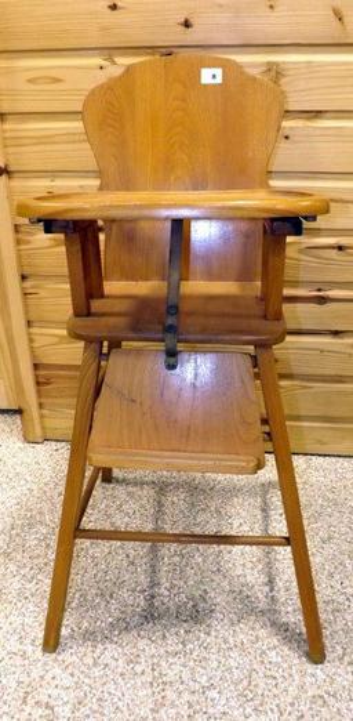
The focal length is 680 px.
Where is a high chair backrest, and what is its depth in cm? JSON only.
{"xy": [182, 154], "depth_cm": 124.2}
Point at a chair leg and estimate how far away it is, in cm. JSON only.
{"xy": [290, 503], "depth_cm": 109.8}
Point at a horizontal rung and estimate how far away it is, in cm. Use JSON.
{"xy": [181, 536], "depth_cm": 115.4}
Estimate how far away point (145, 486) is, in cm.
159.1
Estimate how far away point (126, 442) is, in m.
1.05
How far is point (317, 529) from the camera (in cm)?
145.4
